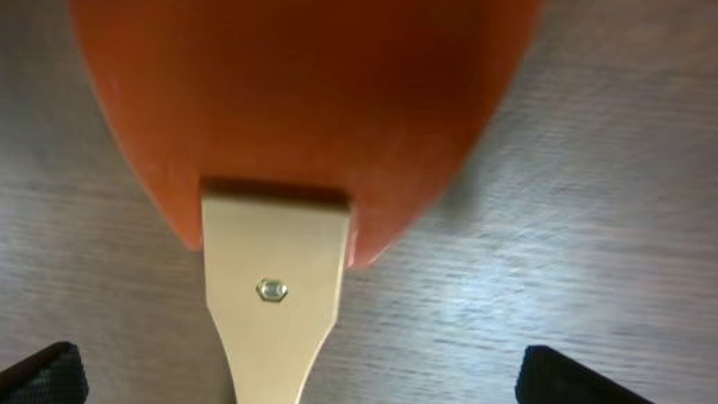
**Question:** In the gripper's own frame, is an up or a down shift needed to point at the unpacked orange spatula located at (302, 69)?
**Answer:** up

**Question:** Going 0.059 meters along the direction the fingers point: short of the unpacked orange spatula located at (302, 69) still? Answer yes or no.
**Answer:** no

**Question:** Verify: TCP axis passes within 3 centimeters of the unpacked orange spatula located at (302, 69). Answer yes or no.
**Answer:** no

